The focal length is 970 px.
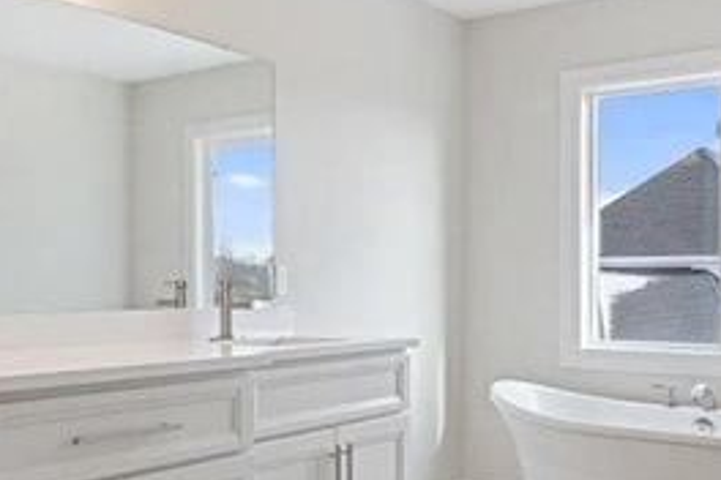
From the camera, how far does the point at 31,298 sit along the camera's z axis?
259 centimetres

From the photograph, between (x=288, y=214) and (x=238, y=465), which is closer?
(x=238, y=465)

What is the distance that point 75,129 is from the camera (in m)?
2.74

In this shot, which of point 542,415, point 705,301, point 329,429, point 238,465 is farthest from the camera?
point 705,301

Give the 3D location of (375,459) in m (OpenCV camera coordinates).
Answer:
(0.04, 0.69, 3.03)

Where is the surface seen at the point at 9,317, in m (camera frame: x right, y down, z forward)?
(-0.94, 0.21, 2.52)

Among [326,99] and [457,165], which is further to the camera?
[457,165]

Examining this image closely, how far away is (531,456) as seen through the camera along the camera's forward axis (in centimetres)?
359

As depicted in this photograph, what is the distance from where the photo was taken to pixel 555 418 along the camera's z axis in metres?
3.44

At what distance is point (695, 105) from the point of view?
169 inches

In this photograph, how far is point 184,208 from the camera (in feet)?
10.0

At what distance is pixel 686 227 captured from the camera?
14.1 feet

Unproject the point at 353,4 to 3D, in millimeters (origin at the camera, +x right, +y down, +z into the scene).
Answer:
(-37, -945, 3964)

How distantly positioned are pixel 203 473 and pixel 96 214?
2.98ft

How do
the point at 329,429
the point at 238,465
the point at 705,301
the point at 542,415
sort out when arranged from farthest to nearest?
1. the point at 705,301
2. the point at 542,415
3. the point at 329,429
4. the point at 238,465

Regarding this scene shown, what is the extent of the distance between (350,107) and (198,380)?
1.87m

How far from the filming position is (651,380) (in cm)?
420

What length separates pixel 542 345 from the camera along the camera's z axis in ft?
14.6

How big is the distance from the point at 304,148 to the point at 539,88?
1405 millimetres

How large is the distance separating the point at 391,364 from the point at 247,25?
1259mm

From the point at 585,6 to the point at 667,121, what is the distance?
62 centimetres

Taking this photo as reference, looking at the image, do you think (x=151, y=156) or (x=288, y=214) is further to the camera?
(x=288, y=214)

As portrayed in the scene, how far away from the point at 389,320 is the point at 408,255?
1.07 feet
